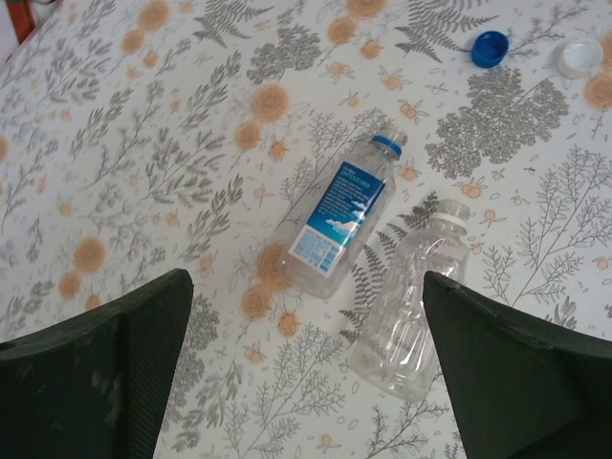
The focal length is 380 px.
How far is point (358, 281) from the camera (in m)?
0.352
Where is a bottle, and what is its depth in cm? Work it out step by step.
Pixel: (317, 258)
Edges: (299, 287), (397, 128)
Size in the image = sqrt((397 - 299)**2 + (287 - 128)**2) = 187 px
Real size ~ 16.1 cm
Depth = focal length * real size / size in the image = 380 * 16.1 / 187 = 32.7 cm
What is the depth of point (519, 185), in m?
0.333
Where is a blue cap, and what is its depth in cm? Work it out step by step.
Pixel: (490, 48)
Edges: (481, 66), (498, 31)
Size in the image = sqrt((498 - 481)**2 + (66 - 31)**2) = 39 px
Real size ~ 3.4 cm
Depth = focal length * real size / size in the image = 380 * 3.4 / 39 = 33.1 cm
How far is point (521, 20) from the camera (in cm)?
35.3
